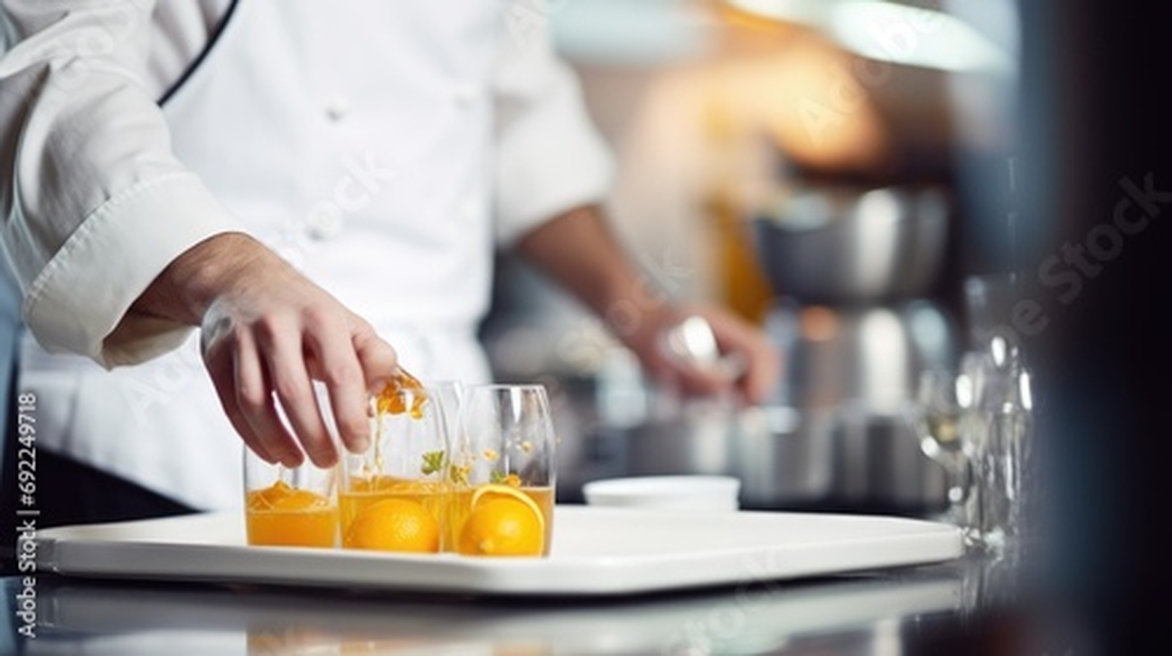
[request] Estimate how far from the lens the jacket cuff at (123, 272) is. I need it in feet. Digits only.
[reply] 5.1
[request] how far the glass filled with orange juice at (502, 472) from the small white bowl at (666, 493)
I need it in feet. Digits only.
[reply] 0.9
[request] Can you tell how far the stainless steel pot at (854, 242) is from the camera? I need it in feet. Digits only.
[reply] 10.7
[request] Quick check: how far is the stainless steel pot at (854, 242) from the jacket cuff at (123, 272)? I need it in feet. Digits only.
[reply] 6.0
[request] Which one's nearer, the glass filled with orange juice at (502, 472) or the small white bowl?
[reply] glass filled with orange juice
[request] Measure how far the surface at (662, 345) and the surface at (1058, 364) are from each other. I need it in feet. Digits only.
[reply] 3.7
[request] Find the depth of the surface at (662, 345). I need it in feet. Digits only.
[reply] 7.6
